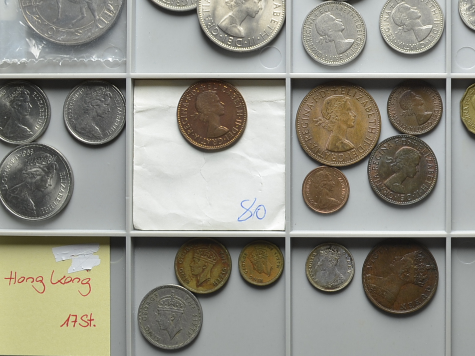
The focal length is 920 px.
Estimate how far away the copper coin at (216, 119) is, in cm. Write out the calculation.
Edge pixels: (177, 115), (247, 115)
Real size ≈ 2.6 cm
Size in pixels = 247 - 177 = 70 px
Depth = focal length · real size / size in pixels = 920 · 2.6 / 70 = 34.2 cm
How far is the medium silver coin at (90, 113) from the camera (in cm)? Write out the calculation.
Edge pixels: (94, 80), (94, 145)
Real size ≈ 2.4 cm
Size in pixels = 145 - 80 = 65 px
Depth = focal length · real size / size in pixels = 920 · 2.4 / 65 = 34.0 cm
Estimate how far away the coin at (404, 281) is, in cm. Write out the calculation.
Edge pixels: (361, 275), (438, 275)
Real size ≈ 2.8 cm
Size in pixels = 438 - 361 = 77 px
Depth = focal length · real size / size in pixels = 920 · 2.8 / 77 = 33.5 cm
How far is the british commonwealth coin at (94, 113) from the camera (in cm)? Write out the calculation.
Edge pixels: (94, 80), (94, 145)
Real size ≈ 2.4 cm
Size in pixels = 145 - 80 = 65 px
Depth = focal length · real size / size in pixels = 920 · 2.4 / 65 = 34.0 cm
